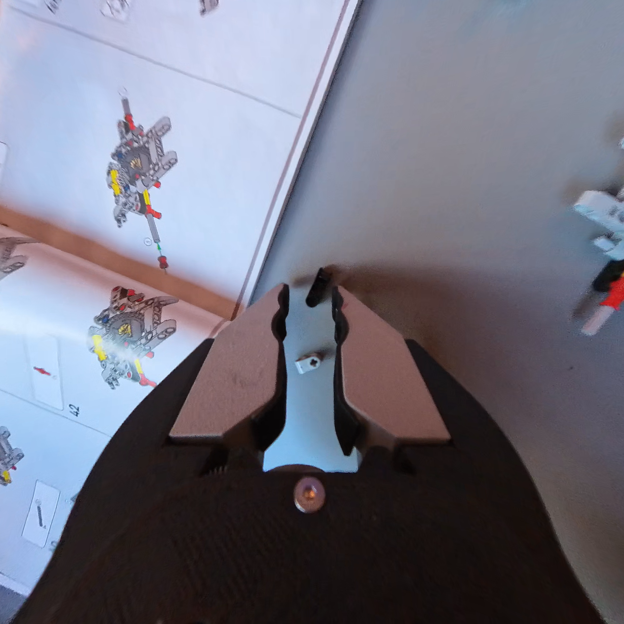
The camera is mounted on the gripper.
- How far into the scene is pixel (271, 593), counting from the camera?
- Pixel (271, 593) has a depth from the camera of 1.5 inches.
- Camera distance of pixel (89, 203)?
- The camera sees pixel (89, 203) at a depth of 6.2 inches.
- For this image, is pixel (115, 278) less than 9.8 inches away from the camera? Return a boolean.
- true
- what depth is pixel (301, 401) at
- Pixel (301, 401) lies at roughly 6.5 inches from the camera.
- For this image, determine the depth of pixel (300, 351).
- Pixel (300, 351) has a depth from the camera of 6.4 inches.
- Report the depth value at pixel (462, 268).
- From the viewpoint of this photo, pixel (462, 268) is 5.8 inches away.
